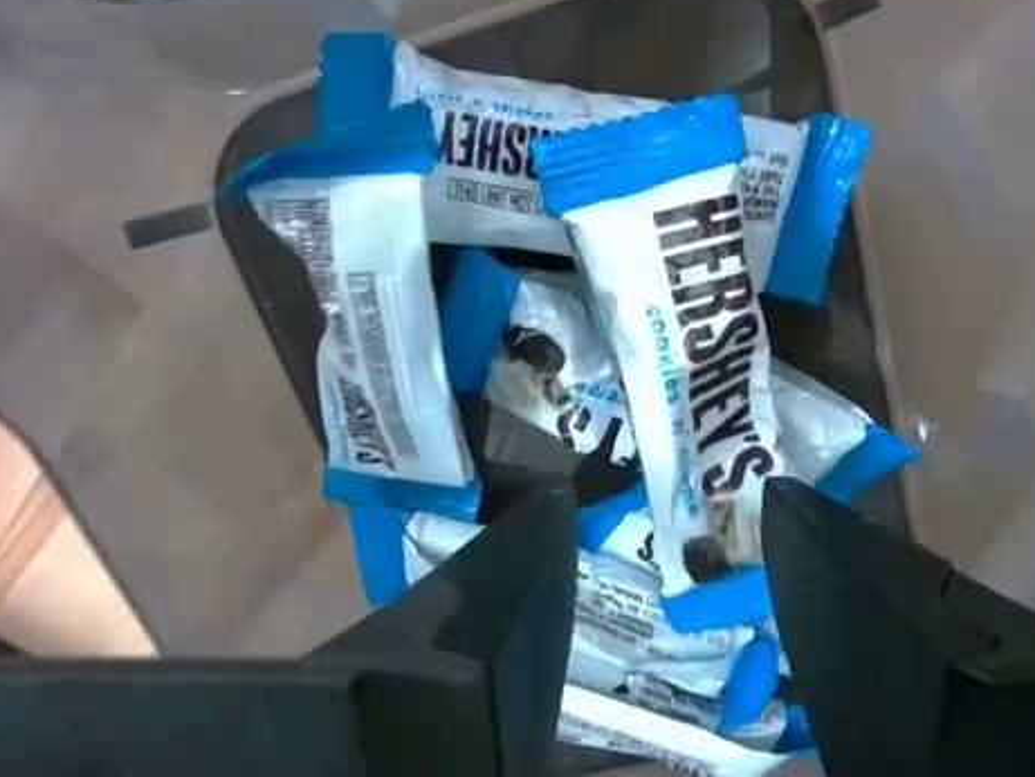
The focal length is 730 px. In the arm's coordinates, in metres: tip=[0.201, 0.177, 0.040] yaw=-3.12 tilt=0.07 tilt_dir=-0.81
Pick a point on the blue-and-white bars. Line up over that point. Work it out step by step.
Blue-and-white bars: at (672, 326)
Spot straight below the gripper: (670, 471)
Gap right in the picture ≈ 0.000 m
Gap up in the picture ≈ 0.024 m
Picture right, in the arm's axes = (cos(yaw), sin(yaw)) = (cos(-3.12), sin(-3.12)) = (-1.000, -0.022)
Picture up, in the arm's axes = (-sin(yaw), cos(yaw)) = (0.022, -1.000)
Move = gap right × picture right + gap up × picture up = 0.000 × (-1.000, -0.022) + 0.024 × (0.022, -1.000) = (0.001, -0.024) m
Target = tip + move = (0.201, 0.177) + (0.001, -0.024) = (0.202, 0.153) m
Length of the move = √(0.001² + (-0.024)²) = 0.024 m
Already lined up (within 0.02 m)? 0.024 ≥ 0.02, so no
